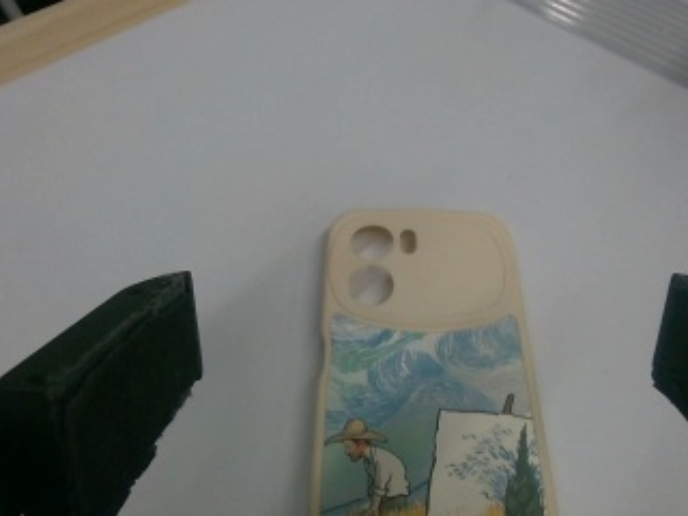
1. Estimate the distance from the camera to the phone case near (420, 355). No need to be exact.
roughly 18 centimetres
2. Is the surface at (194, 351) located more distant from the camera compared to the surface at (179, 63)? Yes or no?
no
3. What's the camera depth reading for the surface at (205, 437)? No need to be exact.
roughly 18 centimetres
4. what is distance of the surface at (678, 366) to the camera
No need to be exact.
roughly 8 centimetres
5. Measure how far the surface at (205, 437) and the phone case near (420, 355) are from each other. No need to be exact.
roughly 9 centimetres
6. closer one? the surface at (145, 330) / the surface at (635, 252)
the surface at (145, 330)
7. How far back from the lens is the surface at (385, 459)? No need to be exact.
roughly 16 centimetres
